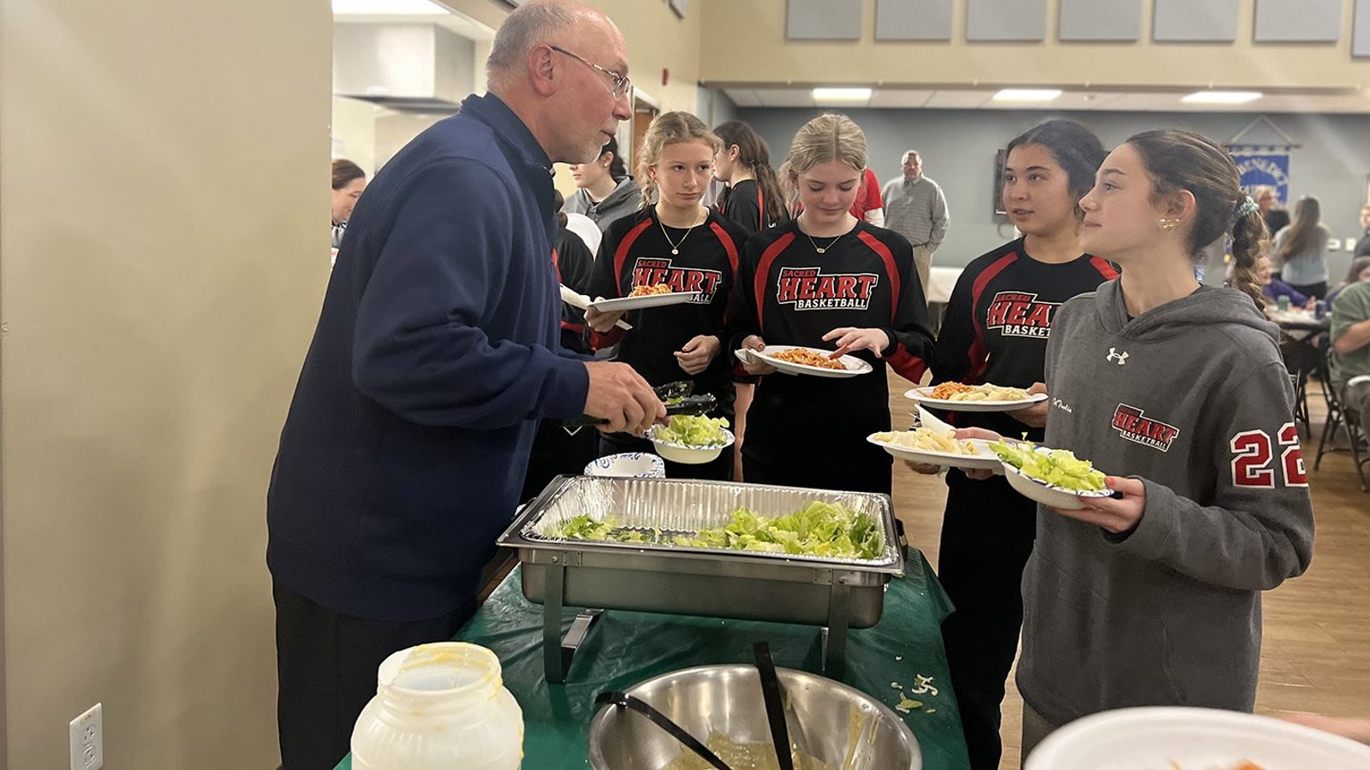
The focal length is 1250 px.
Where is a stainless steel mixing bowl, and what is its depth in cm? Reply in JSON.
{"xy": [743, 719], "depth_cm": 143.6}
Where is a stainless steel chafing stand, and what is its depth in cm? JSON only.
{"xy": [691, 566], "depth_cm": 155.5}
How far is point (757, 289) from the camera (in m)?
2.680
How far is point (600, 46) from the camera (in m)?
1.830
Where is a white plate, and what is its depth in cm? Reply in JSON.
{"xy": [970, 405], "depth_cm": 211.7}
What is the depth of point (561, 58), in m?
1.807
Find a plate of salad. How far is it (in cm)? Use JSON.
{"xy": [1050, 474], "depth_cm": 153.6}
